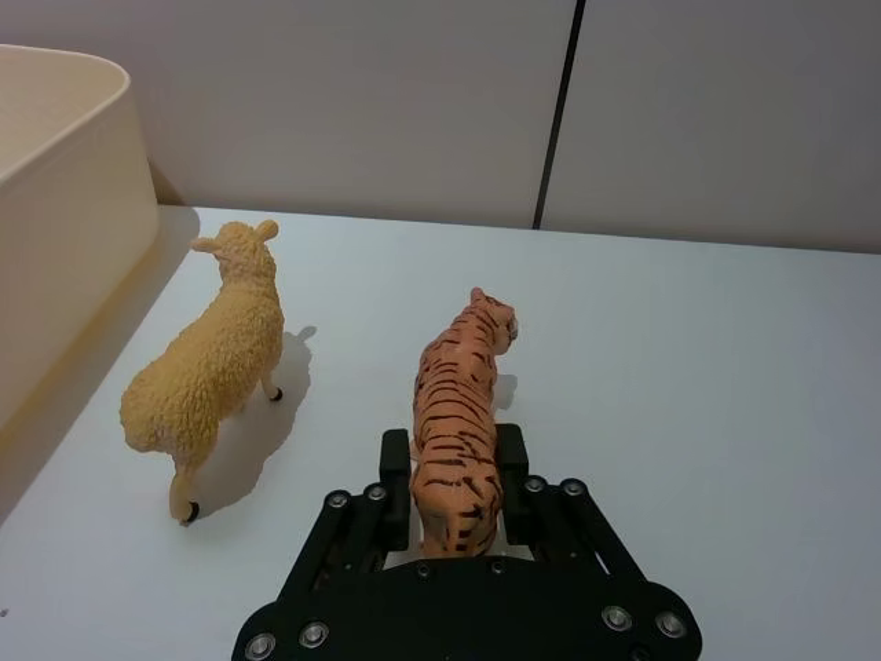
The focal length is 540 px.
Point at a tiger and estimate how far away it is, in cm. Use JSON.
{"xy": [461, 400], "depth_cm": 16.0}
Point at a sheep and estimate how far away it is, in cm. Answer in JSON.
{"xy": [214, 358], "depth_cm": 16.0}
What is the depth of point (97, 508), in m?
0.178
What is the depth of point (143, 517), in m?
0.178
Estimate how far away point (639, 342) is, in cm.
25.3
